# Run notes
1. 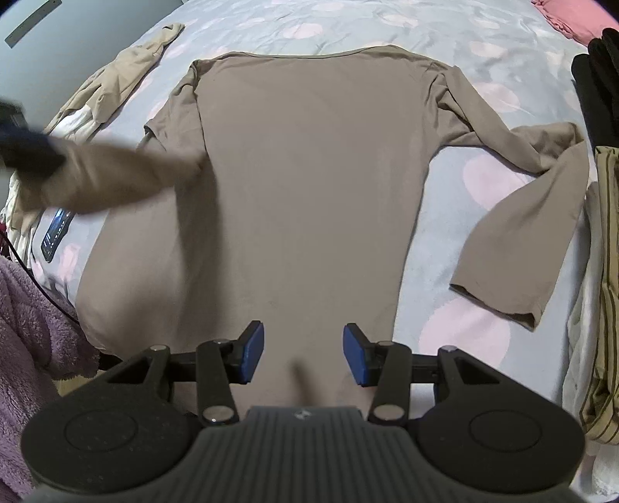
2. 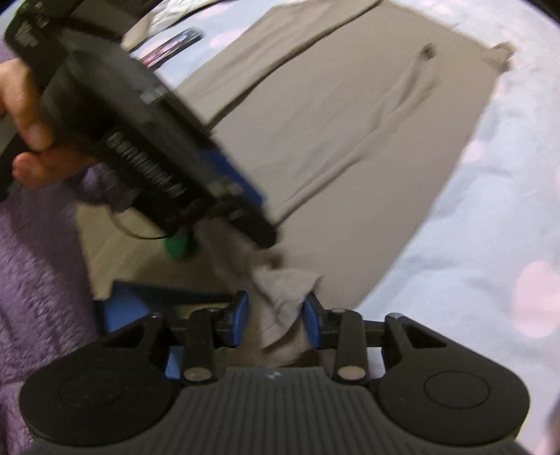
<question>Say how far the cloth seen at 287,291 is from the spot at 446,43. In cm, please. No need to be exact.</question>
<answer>39 centimetres</answer>
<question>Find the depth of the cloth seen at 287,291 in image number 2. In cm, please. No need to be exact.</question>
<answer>15 centimetres</answer>
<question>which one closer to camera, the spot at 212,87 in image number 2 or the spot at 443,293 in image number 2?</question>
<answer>the spot at 443,293 in image number 2</answer>
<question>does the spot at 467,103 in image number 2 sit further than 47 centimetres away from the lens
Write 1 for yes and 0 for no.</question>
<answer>0</answer>
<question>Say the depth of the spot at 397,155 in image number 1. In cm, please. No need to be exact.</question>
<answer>26 centimetres</answer>
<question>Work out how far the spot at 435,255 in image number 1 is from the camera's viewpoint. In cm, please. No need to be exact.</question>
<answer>22 centimetres</answer>
